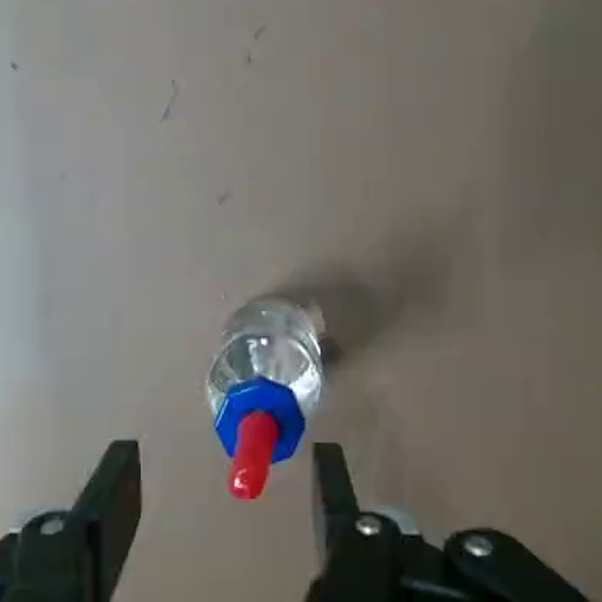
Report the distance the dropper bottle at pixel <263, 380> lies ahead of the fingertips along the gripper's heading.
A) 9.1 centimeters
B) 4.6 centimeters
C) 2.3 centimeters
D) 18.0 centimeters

A)

